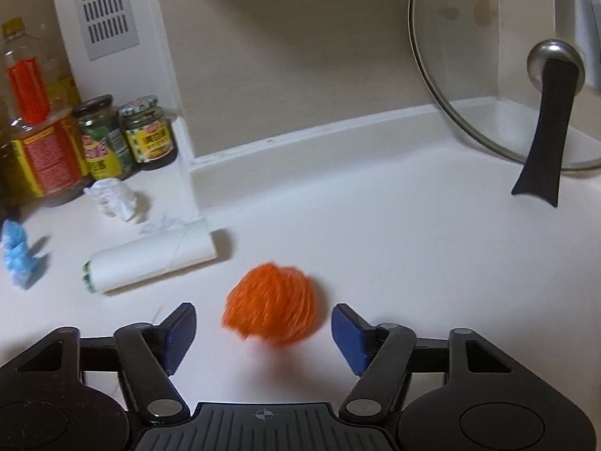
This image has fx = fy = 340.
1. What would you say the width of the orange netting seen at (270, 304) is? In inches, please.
2.2 inches
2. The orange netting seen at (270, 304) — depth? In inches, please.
7.5 inches
